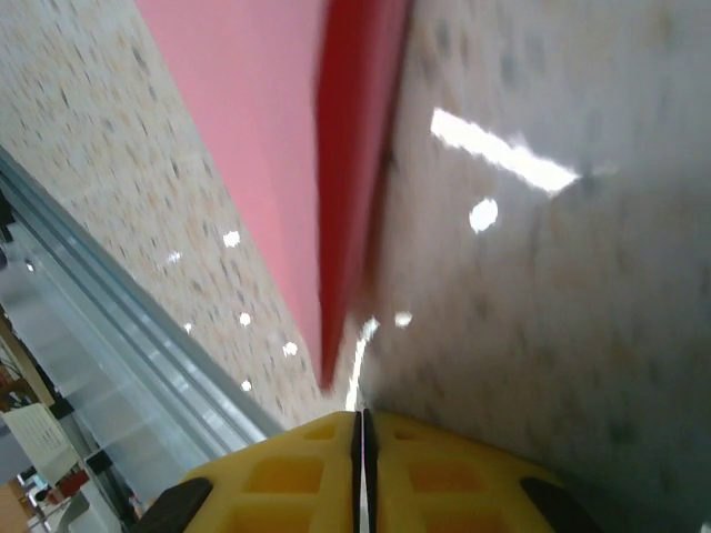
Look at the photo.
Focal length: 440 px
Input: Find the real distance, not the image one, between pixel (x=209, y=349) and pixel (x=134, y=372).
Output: Approximately 123 millimetres.
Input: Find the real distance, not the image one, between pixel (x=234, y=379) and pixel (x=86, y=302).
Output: Approximately 156 millimetres.
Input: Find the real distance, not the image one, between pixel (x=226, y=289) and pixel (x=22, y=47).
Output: Approximately 108 millimetres.
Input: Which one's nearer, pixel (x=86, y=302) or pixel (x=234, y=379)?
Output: Pixel (x=234, y=379).
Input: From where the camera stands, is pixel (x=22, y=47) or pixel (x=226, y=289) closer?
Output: Pixel (x=226, y=289).
